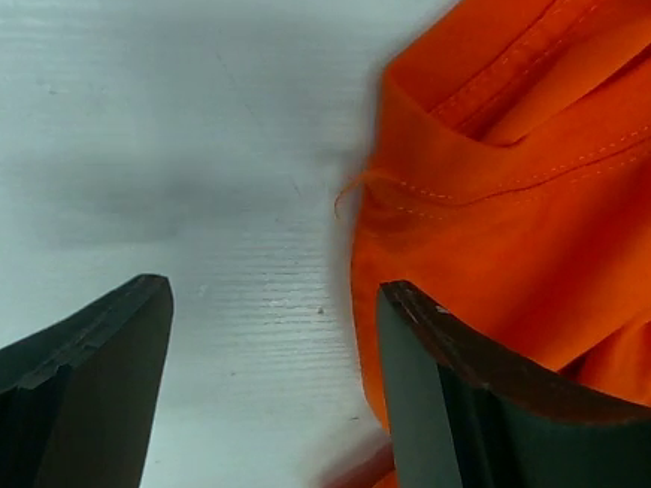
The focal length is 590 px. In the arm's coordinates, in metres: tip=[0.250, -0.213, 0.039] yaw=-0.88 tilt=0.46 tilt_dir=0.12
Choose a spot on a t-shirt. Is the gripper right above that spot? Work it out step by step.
T-shirt: at (568, 139)
Spot straight below the gripper: (252, 241)
Error right in the picture ≈ 0.088 m
Error up in the picture ≈ 0.028 m
Picture right, in the arm's axes = (cos(yaw), sin(yaw)) = (cos(-0.88), sin(-0.88)) = (0.637, -0.771)
Picture up, in the arm's axes = (-sin(yaw), cos(yaw)) = (0.771, 0.637)
Move = error right × picture right + error up × picture up = 0.088 × (0.637, -0.771) + 0.028 × (0.771, 0.637) = (0.078, -0.050) m
Target = tip + move = (0.250, -0.213) + (0.078, -0.050) = (0.328, -0.263) m
Length of the move = √(0.078² + (-0.050)²) = 0.093 m
Lined up (within 0.02 m)? 0.093 ≥ 0.02, so no
